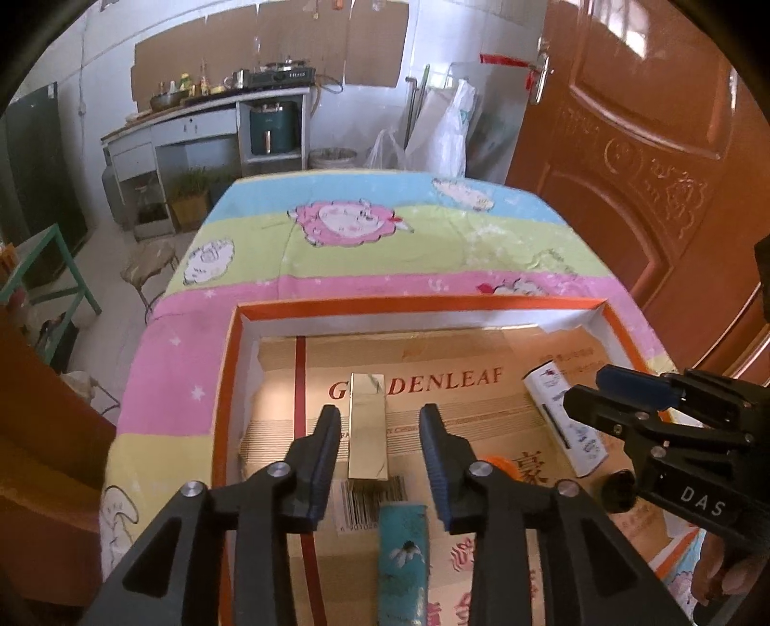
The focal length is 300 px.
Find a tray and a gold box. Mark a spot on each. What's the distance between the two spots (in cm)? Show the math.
Tray: at (225, 385), depth ≈ 13.5 cm
Gold box: at (367, 425), depth ≈ 13.5 cm
Gap in the image plane ≈ 7.5 cm
Depth gap = 13.5 - 13.5 = 0.0 cm
Straight-line distance = √(gap in the image plane² + depth gap²) = √(7.5² + 0.0²) = 7.5 cm
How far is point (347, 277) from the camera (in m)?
0.239
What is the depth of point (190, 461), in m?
0.129
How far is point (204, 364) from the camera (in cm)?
17.0
